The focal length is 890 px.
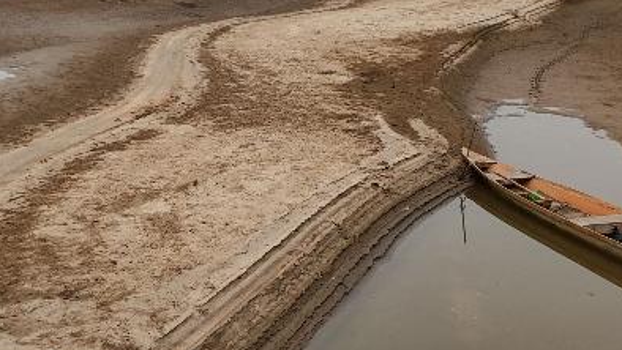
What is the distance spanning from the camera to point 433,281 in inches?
508

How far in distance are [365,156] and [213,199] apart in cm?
344

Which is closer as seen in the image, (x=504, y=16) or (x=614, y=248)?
(x=614, y=248)

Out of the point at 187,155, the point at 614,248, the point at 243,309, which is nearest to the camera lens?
the point at 243,309

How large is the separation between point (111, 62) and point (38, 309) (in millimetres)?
13609

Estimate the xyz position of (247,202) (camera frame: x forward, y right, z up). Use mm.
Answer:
(13649, -994, -426)

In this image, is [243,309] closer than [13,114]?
Yes

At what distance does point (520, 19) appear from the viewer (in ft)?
94.7

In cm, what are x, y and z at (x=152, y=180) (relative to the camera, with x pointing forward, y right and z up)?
(1443, -261, -9)

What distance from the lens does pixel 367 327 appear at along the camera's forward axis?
11.6 metres

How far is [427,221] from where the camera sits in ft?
49.2

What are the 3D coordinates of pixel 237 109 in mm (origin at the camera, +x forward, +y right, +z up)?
(18598, -1551, 1366)

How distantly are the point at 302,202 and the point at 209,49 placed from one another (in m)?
11.2

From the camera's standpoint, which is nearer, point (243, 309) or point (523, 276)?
point (243, 309)

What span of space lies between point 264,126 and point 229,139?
1034 mm

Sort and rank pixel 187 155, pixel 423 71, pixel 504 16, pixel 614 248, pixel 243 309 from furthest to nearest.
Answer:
pixel 504 16 > pixel 423 71 > pixel 187 155 > pixel 614 248 > pixel 243 309

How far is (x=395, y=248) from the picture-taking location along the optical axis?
547 inches

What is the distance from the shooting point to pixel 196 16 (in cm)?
2969

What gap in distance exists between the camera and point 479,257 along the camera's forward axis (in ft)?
45.4

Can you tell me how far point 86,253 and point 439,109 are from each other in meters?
10.1

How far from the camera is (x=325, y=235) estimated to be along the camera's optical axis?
13.0m

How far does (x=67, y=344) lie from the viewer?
9.57 metres

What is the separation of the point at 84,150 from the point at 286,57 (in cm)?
842
